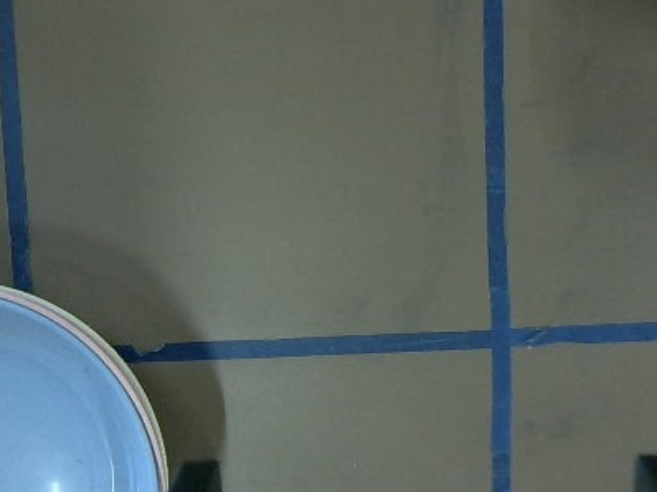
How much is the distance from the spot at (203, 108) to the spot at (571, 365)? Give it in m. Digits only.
0.231
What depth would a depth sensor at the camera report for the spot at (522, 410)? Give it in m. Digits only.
0.401
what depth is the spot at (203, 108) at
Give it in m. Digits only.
0.389
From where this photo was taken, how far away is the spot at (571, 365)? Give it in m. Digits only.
0.397
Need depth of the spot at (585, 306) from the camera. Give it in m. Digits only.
0.394
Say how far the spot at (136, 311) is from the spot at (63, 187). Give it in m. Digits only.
0.073
